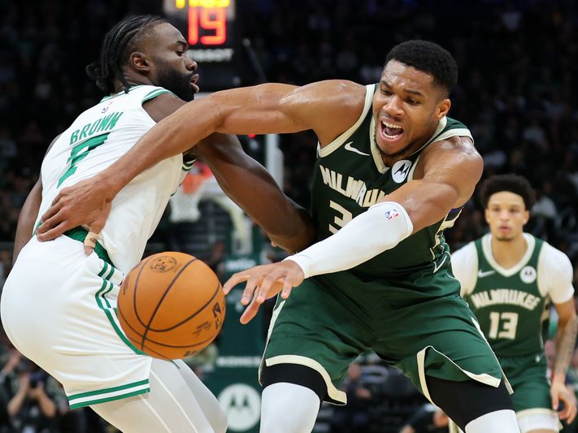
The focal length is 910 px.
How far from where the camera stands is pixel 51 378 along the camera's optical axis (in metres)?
10.5

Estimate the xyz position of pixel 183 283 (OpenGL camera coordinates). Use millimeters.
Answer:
(-362, -229, -3137)

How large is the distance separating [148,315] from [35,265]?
1.94 ft

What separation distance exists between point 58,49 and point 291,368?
1508 centimetres

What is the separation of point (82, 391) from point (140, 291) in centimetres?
58

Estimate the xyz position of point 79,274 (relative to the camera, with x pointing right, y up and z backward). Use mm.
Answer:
(-774, -213, -3381)

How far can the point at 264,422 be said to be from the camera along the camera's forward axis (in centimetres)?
359

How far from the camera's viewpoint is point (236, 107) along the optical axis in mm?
3792

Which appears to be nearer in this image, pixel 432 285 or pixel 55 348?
pixel 55 348

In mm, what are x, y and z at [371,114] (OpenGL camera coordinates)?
(351, 430, -3865)

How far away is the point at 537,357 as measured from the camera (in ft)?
19.1

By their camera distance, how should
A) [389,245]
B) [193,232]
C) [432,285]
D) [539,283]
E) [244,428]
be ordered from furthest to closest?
[193,232]
[244,428]
[539,283]
[432,285]
[389,245]

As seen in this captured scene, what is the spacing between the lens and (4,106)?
16.7 meters

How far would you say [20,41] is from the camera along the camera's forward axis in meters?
17.7

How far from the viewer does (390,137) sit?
148 inches

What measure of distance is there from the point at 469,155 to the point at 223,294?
1.22 metres

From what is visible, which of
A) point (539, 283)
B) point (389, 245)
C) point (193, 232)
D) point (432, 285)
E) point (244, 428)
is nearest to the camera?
point (389, 245)

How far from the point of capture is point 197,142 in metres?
3.71

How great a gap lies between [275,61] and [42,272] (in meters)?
14.3

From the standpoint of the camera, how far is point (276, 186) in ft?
13.5

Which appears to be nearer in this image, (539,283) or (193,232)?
(539,283)

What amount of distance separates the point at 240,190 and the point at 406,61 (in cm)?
93

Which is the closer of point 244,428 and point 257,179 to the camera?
point 257,179
